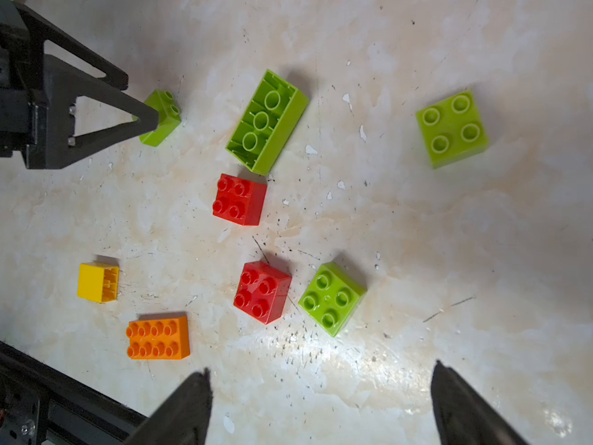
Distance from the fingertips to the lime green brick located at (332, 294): 4 in.
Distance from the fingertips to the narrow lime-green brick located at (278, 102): 7 in.
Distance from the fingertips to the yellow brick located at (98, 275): 12 in.
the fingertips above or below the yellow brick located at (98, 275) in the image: Below.
